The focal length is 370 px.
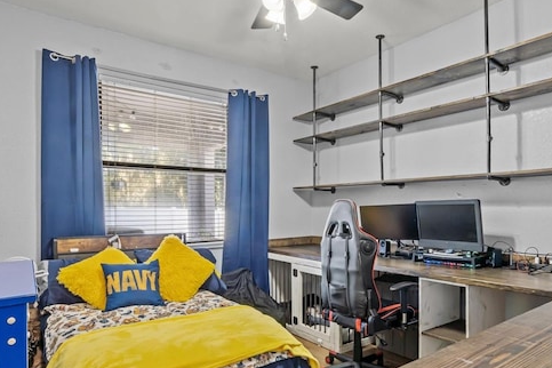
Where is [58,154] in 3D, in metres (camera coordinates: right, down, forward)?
(-1.60, -0.21, 2.89)

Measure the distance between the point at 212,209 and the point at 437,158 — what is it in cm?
212

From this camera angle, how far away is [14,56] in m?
2.86

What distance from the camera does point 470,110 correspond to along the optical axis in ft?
8.96

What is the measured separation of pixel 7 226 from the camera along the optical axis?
2.76 metres

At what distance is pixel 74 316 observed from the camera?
2275 millimetres

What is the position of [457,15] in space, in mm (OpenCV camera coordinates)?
(1390, -1281, 2769)

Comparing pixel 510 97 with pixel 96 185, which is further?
pixel 96 185

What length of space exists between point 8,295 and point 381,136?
2809mm

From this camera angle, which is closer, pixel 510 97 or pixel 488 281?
pixel 488 281

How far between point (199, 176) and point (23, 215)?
138 centimetres

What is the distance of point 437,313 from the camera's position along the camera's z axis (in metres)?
2.26

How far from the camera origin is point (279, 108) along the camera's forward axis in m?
4.06

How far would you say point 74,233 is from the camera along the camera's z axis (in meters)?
2.89

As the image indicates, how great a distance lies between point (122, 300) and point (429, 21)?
10.00 ft

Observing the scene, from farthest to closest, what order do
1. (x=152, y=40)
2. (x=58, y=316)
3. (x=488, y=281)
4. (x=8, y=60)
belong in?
(x=152, y=40) > (x=8, y=60) > (x=58, y=316) > (x=488, y=281)

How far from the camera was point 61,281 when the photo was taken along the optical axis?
2559 mm

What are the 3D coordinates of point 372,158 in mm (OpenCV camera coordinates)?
(940, -246, 3524)

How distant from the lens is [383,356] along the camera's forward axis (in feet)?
9.03

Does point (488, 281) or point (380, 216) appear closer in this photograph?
point (488, 281)

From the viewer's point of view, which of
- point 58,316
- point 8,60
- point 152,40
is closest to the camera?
point 58,316

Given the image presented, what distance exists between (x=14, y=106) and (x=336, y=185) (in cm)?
265

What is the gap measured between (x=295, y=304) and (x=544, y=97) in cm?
247
